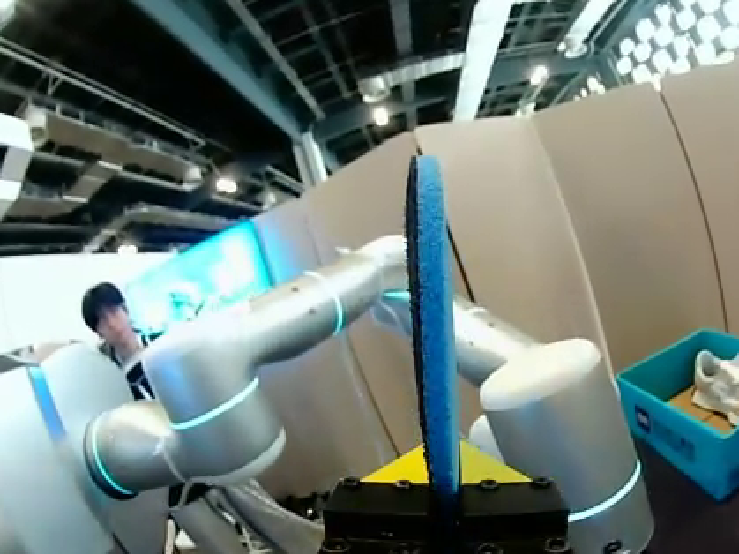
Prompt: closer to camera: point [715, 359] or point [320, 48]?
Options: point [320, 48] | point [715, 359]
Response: point [715, 359]

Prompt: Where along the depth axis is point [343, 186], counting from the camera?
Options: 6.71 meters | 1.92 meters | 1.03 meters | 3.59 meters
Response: 1.92 meters

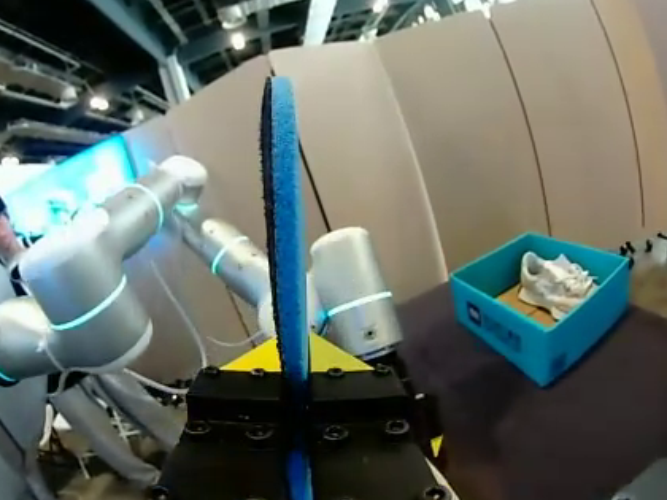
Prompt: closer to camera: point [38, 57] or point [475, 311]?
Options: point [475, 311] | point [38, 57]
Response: point [475, 311]

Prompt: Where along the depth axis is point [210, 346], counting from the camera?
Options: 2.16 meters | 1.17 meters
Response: 2.16 meters

